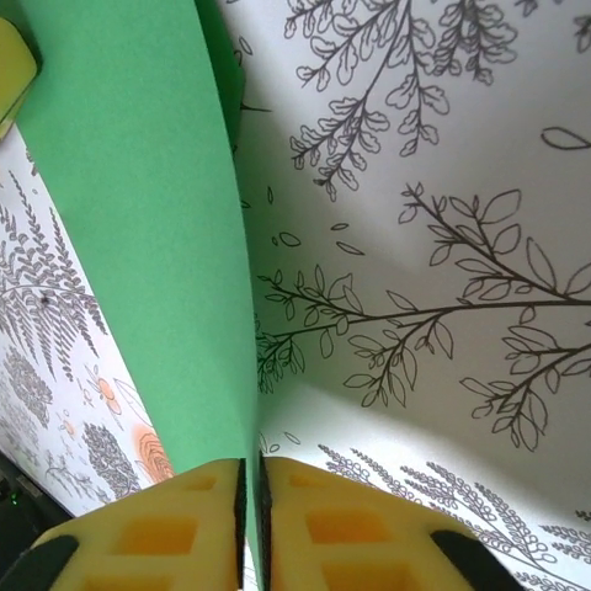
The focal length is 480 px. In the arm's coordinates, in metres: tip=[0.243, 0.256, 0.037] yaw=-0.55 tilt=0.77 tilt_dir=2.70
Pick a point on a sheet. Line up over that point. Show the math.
Sheet: pixel (144, 197)
Spot straight below the gripper: (332, 407)
Error right in the picture ≈ -0.057 m
Error up in the picture ≈ 0.039 m
Picture right, in the arm's axes = (cos(yaw), sin(yaw)) = (cos(-0.55), sin(-0.55)) = (0.853, -0.523)
Picture up, in the arm's axes = (-sin(yaw), cos(yaw)) = (0.523, 0.853)
Move = error right * picture right + error up * picture up = -0.057 * (0.853, -0.523) + 0.039 * (0.523, 0.853) = (-0.028, 0.063) m
Goal = tip + move = (0.243, 0.256) + (-0.028, 0.063) = (0.215, 0.319) m
Length of the move = sqrt((-0.028)^2 + 0.063^2) = 0.069 m
Already lined up (within 0.02 m)? 0.069 >= 0.02, so no
